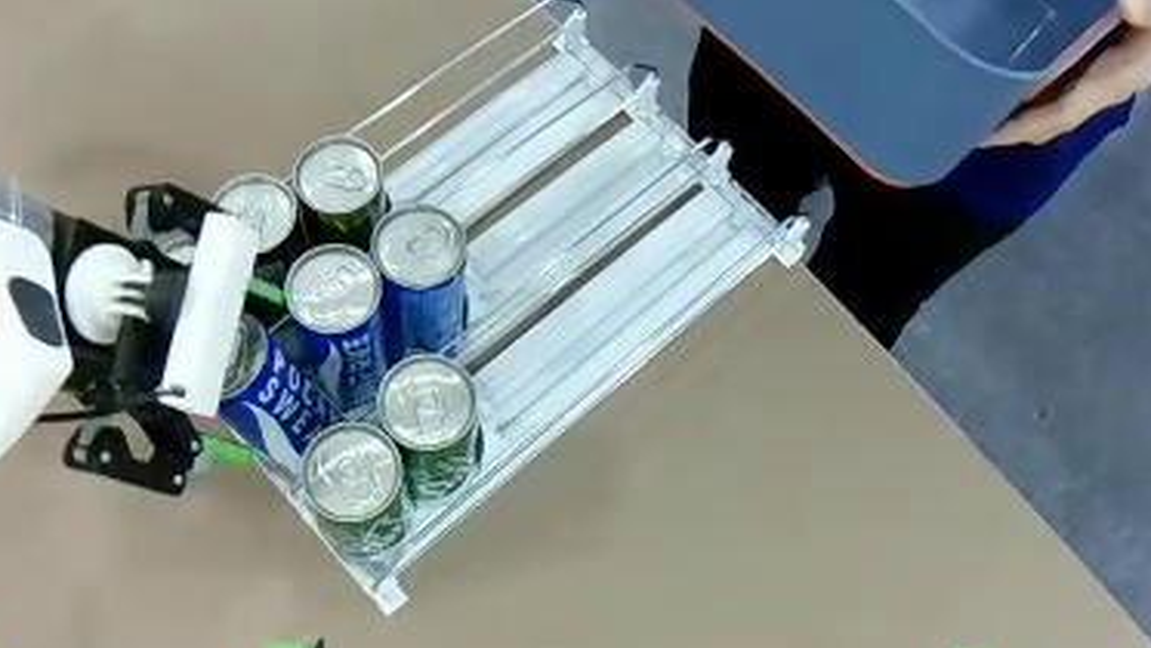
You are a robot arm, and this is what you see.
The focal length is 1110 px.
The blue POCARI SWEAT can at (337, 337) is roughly 0.052 m across.
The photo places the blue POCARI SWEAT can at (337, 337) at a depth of 0.572 m.
